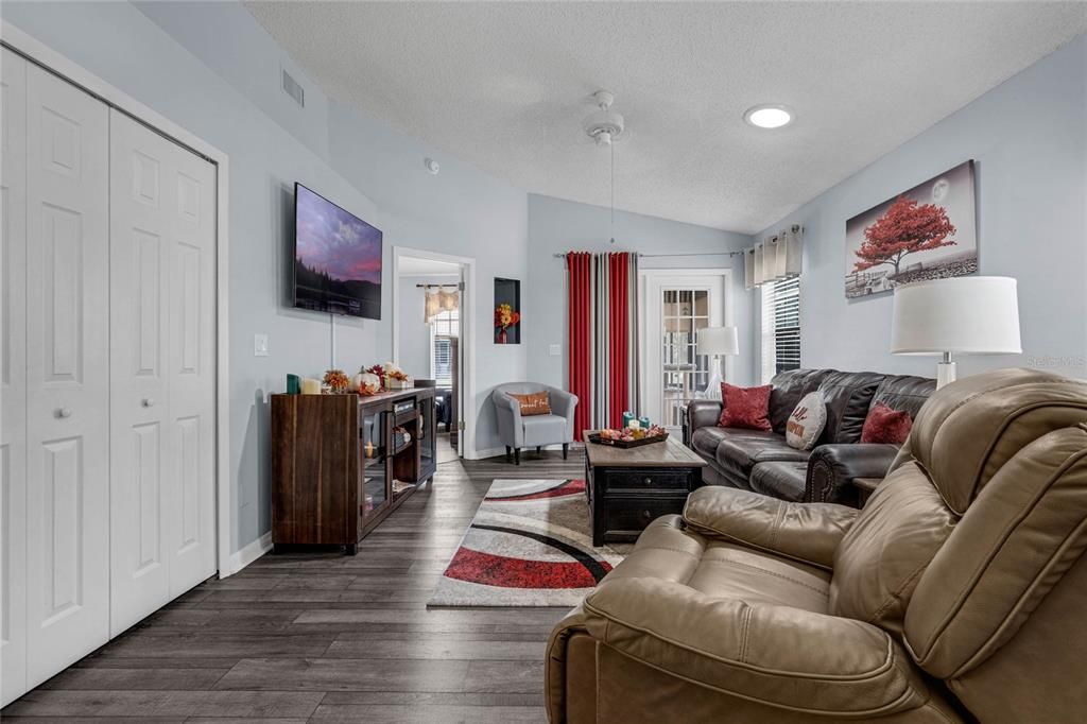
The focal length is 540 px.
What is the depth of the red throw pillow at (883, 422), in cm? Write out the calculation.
Endpoints: (862, 425), (911, 425)
Physical size ≈ 24.9 cm
Size in the image = 911 - 862 = 49 px
Depth = focal length × physical size / size in the image = 540 × 24.9 / 49 = 274.4 cm
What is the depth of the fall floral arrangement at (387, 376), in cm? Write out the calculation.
Endpoints: (361, 380), (408, 377)
Physical size ≈ 35.1 cm
Size in the image = √((408 - 361)² + (380 - 377)²) = 47 px
Depth = focal length × physical size / size in the image = 540 × 35.1 / 47 = 403.3 cm
